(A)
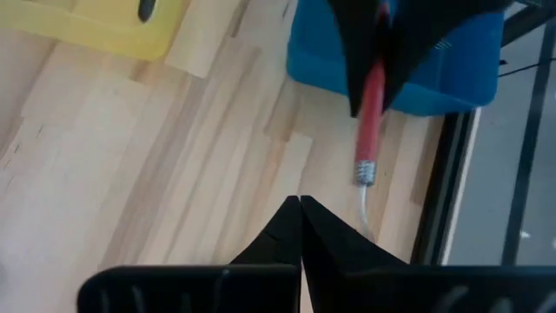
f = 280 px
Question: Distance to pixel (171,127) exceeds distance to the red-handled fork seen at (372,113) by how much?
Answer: Just about 5.2 in.

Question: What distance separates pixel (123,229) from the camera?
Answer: Approximately 9.6 in.

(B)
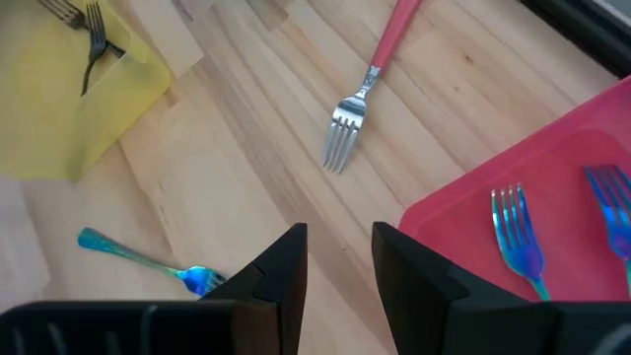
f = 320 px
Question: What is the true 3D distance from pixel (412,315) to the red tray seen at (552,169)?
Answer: About 9.1 in, straight-line.

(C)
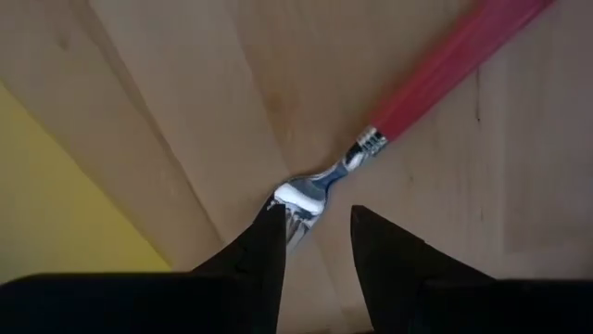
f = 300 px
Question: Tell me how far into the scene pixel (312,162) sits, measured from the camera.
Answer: I'd say 5.6 in.

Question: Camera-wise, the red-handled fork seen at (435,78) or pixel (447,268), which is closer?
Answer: The nearer one is pixel (447,268).

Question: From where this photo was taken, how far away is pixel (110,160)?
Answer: Looks like 5.5 in.

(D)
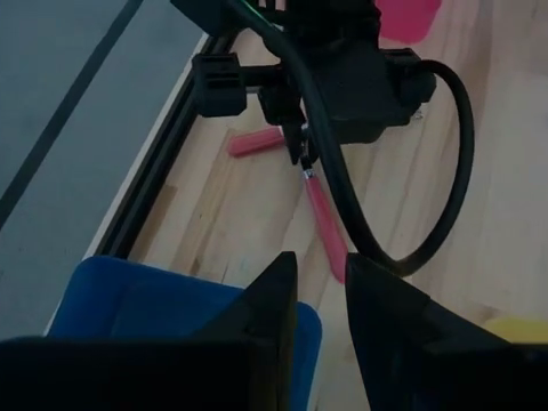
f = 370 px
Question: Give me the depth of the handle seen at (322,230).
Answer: Depth: 12.7 in.

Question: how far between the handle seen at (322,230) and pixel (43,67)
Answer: It's about 69.4 in.

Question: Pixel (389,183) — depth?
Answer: Maybe 13.2 in.

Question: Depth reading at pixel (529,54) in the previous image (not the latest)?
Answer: Maybe 4.6 in.

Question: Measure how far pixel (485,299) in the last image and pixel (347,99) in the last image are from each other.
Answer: Looks like 8.1 in.

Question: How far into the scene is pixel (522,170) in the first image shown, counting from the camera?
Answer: 51.2 in.

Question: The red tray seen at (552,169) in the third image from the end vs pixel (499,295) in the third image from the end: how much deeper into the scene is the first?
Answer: By about 7.0 in.

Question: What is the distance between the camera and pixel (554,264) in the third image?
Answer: Around 6.8 in.

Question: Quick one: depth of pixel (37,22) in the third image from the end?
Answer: Looks like 17.2 in.

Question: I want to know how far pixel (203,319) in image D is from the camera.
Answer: 12.4 in.

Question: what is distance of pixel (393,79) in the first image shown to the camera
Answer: 5.3 in, roughly.

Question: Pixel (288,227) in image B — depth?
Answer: Roughly 11.1 in.

